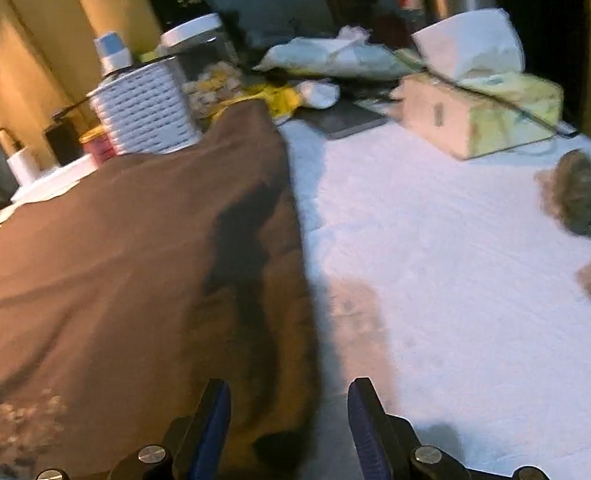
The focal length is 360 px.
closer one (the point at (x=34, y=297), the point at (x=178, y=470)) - the point at (x=178, y=470)
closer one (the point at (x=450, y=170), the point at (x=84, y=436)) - the point at (x=84, y=436)
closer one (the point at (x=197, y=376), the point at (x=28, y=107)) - the point at (x=197, y=376)
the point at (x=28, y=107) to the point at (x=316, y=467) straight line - 58.1 cm
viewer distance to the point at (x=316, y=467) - 11.2 cm
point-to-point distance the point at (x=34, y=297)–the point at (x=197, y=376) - 20.2 cm
